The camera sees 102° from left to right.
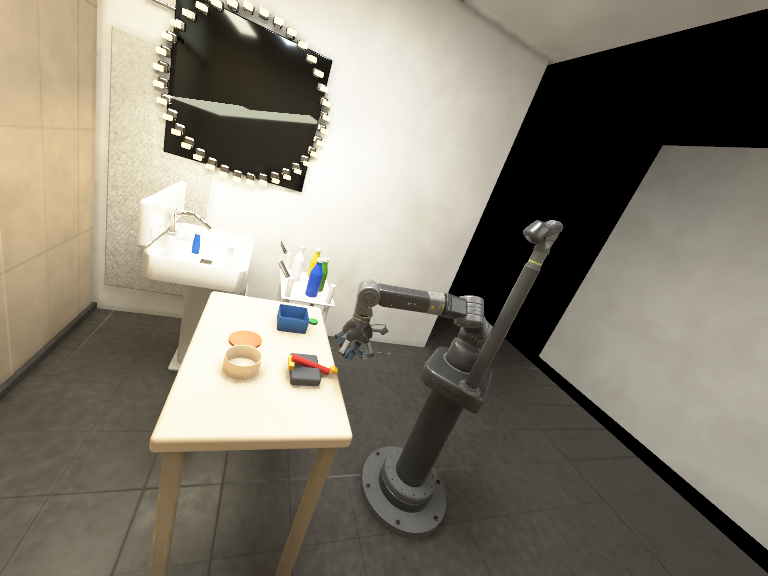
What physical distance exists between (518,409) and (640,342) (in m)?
1.503

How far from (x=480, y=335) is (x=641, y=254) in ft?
10.203

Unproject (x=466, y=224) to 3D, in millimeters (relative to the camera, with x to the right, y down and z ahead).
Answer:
(749, -576, 2830)

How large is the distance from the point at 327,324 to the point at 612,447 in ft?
9.026

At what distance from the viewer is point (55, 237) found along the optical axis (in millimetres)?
1653

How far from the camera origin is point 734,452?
7.993ft

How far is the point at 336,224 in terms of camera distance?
8.131 ft

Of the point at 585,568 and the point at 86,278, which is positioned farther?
the point at 86,278

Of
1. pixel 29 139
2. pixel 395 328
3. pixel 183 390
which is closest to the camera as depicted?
pixel 183 390

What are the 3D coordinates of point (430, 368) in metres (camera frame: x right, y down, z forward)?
(0.195, 0.338, 1.311)

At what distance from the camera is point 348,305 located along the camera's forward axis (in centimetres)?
282.3

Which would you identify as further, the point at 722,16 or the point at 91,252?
the point at 91,252

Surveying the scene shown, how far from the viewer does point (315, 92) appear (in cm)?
204.2

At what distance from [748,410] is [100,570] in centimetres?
401.4

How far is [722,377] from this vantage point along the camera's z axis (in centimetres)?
256.8

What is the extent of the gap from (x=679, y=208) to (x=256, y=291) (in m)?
4.022

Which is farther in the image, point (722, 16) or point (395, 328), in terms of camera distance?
point (395, 328)

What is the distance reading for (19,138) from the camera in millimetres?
1296

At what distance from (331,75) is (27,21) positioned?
1.385 meters

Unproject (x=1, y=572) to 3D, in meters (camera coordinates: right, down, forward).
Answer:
(-1.210, 0.900, 0.986)

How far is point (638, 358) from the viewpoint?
10.249 ft

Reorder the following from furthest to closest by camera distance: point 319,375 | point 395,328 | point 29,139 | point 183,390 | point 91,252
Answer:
point 395,328 > point 91,252 > point 29,139 > point 319,375 > point 183,390

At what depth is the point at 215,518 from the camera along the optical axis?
1.304 meters
